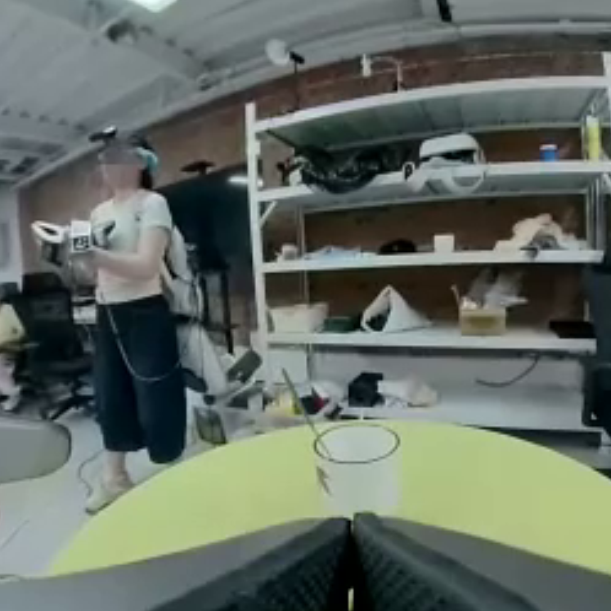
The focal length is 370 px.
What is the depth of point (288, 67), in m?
2.644
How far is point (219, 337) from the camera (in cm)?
309.8
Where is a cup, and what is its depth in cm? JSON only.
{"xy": [361, 487], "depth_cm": 31.7}
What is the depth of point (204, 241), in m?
2.738
